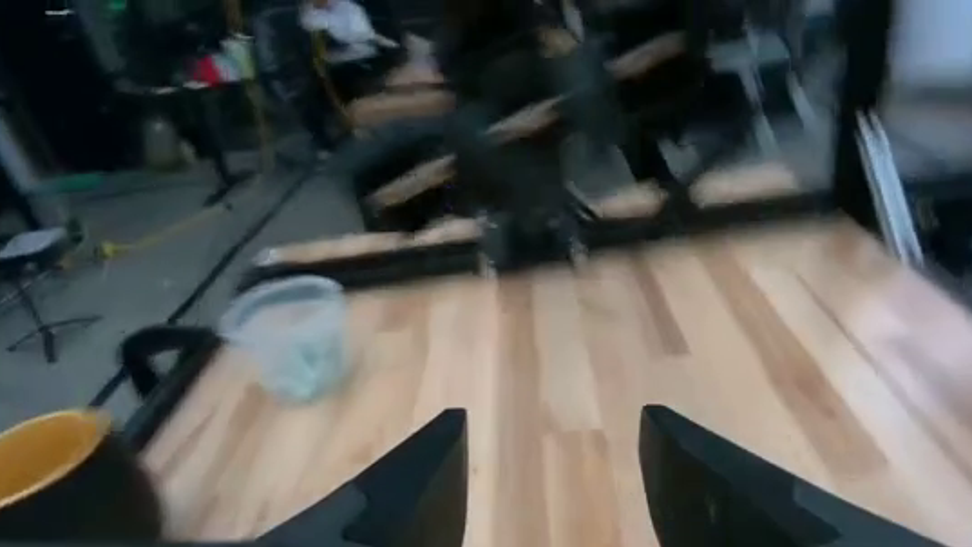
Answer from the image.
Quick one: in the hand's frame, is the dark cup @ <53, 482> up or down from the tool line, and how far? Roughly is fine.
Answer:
Down 14 cm
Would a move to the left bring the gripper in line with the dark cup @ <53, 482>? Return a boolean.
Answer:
True
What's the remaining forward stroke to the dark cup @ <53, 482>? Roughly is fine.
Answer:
19 cm
